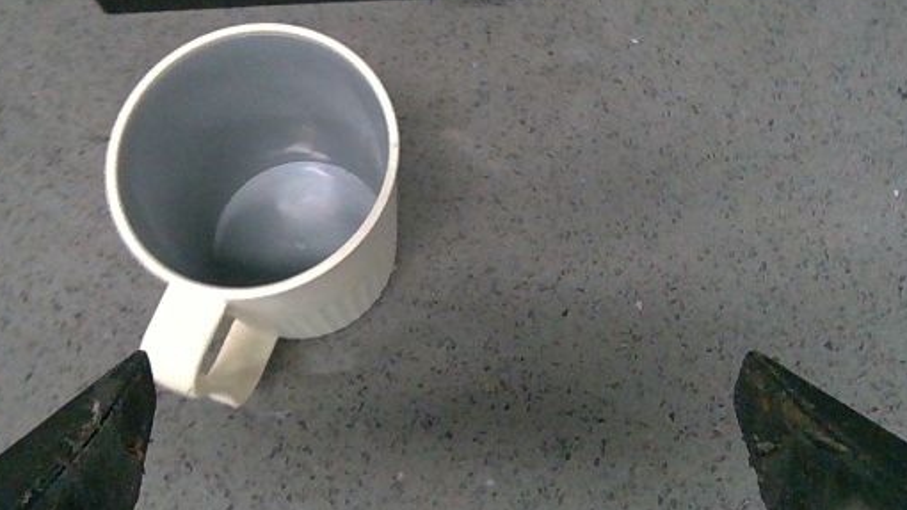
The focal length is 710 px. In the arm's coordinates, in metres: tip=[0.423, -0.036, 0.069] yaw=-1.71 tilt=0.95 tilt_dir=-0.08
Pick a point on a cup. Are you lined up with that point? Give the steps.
Cup: pixel (251, 178)
Where the gripper would land if lowered vertically: (429, 466)
Gap right in the picture ≈ -0.071 m
Gap up in the picture ≈ 0.113 m
Picture right, in the arm's axes = (cos(yaw), sin(yaw)) = (cos(-1.71), sin(-1.71)) = (-0.139, -0.990)
Picture up, in the arm's axes = (-sin(yaw), cos(yaw)) = (0.990, -0.139)
Move = gap right * picture right + gap up * picture up = -0.071 * (-0.139, -0.990) + 0.113 * (0.990, -0.139) = (0.122, 0.055) m
New position = tip + move = (0.423, -0.036) + (0.122, 0.055) = (0.545, 0.019) m
Distance to move = sqrt(0.122^2 + 0.055^2) = 0.134 m
Lined up (within 0.02 m)? 0.134 >= 0.02, so no
